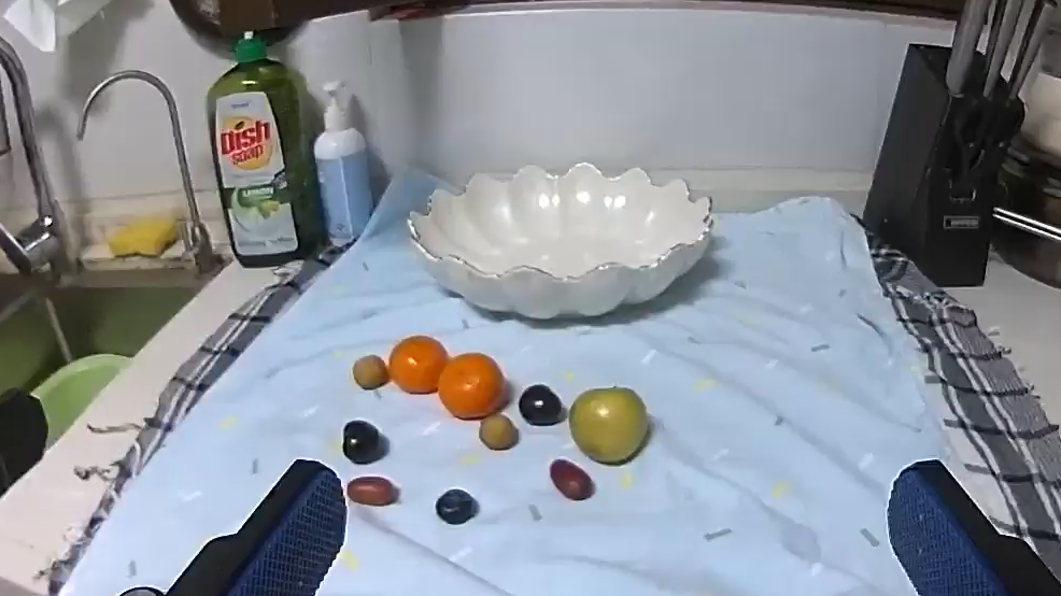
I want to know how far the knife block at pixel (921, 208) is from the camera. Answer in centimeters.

approximately 60.4 centimeters

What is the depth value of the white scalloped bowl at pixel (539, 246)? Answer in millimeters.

approximately 689 millimeters

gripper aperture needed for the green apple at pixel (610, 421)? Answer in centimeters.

approximately 4.7 centimeters

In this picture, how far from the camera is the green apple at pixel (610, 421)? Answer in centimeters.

approximately 38.6 centimeters

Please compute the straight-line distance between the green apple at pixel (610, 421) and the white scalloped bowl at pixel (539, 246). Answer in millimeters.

approximately 332 millimeters

